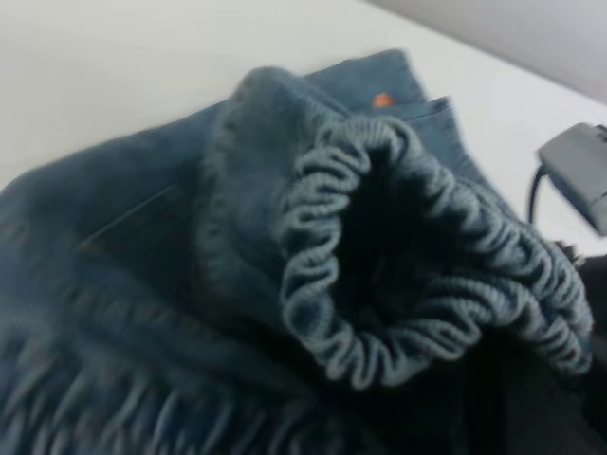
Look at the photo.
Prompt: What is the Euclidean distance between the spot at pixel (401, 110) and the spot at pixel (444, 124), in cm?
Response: 5 cm

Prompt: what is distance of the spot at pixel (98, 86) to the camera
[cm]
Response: 33 cm

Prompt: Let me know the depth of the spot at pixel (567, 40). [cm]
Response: 72 cm

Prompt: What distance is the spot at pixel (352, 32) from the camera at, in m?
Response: 0.48 m

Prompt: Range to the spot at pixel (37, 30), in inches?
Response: 13 in

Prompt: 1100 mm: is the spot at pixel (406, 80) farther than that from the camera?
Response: No

